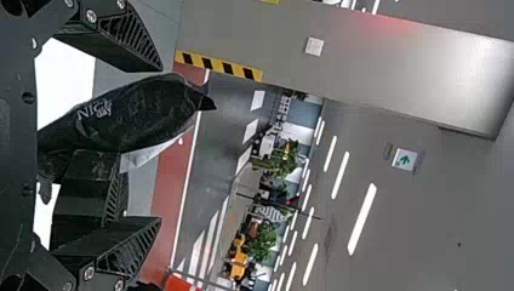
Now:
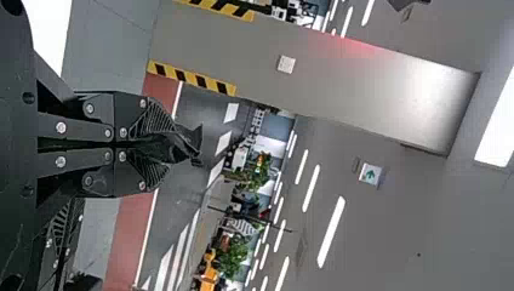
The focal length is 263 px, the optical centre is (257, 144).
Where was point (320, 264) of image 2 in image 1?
[351, 252]
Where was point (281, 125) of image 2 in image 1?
[308, 111]
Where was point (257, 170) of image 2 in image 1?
[285, 157]
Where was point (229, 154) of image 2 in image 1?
[256, 142]
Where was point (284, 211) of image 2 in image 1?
[312, 198]
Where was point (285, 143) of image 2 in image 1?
[313, 130]
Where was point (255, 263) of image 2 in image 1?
[283, 249]
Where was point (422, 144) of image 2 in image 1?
[464, 127]
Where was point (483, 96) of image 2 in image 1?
out of view
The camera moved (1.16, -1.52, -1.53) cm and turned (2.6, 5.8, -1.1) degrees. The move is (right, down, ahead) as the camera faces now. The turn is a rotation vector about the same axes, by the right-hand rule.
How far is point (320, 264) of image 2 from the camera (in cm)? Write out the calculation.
In image 1: (351, 252)
Lens distortion: small
With the camera's turn undone = (351, 252) rotated by (-2.6, -5.8, 1.1) degrees = (321, 264)
Shift in x = 321 - 320 = 1 px, too small to triangulate
Depth by eye ≈ 442.5 cm
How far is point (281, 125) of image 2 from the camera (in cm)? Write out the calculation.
In image 1: (308, 111)
Lens distortion: small
With the camera's turn undone = (308, 111) rotated by (-2.6, -5.8, 1.1) degrees = (281, 124)
Shift in y = 124 - 125 = -1 px, too small to triangulate
Depth by eye ≈ 767.5 cm
